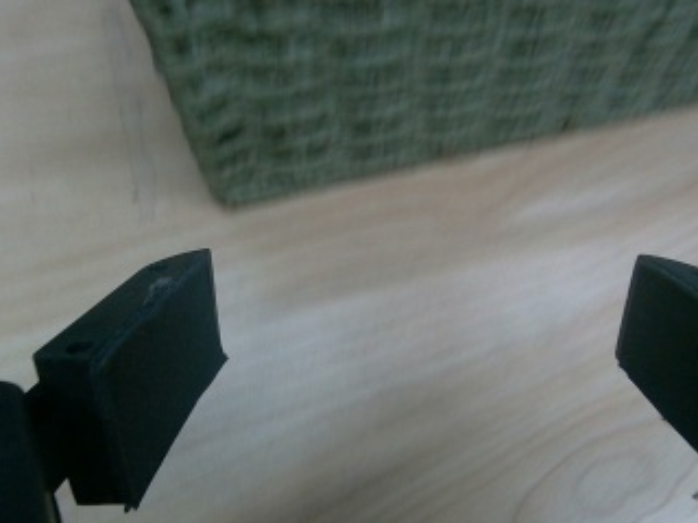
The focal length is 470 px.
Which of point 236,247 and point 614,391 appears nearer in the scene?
point 614,391

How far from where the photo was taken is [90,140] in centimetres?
20.0

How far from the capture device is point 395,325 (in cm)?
15.2

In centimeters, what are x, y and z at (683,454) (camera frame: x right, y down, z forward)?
(9.5, 5.5, 12.8)

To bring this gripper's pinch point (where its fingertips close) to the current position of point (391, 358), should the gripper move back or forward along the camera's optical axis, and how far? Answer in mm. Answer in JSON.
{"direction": "forward", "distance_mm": 35}

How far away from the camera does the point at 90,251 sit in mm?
170

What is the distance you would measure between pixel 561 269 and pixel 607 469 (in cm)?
6.5

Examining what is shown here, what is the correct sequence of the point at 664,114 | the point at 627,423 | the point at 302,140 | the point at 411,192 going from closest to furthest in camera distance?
the point at 627,423 → the point at 302,140 → the point at 411,192 → the point at 664,114

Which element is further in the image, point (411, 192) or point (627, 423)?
point (411, 192)

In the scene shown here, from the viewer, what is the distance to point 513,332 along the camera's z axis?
0.491ft

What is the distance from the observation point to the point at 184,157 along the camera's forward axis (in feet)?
0.635

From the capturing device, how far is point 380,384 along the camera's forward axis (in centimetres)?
14.2

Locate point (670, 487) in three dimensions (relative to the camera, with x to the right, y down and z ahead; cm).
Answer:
(8.8, 6.2, 12.4)

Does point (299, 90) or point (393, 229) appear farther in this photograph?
point (393, 229)

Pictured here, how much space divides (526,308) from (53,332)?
0.153 m

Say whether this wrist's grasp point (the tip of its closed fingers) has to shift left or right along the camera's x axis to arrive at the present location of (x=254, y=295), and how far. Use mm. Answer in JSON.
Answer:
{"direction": "left", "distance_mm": 48}

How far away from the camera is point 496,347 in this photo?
5.80 inches

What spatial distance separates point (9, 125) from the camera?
20.6 cm

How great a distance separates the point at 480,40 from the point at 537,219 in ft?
0.221

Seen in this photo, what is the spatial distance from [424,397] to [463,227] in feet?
0.214

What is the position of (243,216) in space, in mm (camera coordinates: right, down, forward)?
(-39, -17, 177)

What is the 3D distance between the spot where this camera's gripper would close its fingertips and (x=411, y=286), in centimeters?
4.8

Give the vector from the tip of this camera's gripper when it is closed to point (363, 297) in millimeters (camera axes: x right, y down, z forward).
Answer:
(-12, 6, 46)

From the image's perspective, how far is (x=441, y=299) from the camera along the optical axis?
0.515 feet

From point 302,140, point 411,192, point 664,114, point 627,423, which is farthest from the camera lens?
point 664,114

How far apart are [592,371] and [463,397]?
0.042m

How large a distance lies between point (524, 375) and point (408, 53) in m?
0.105
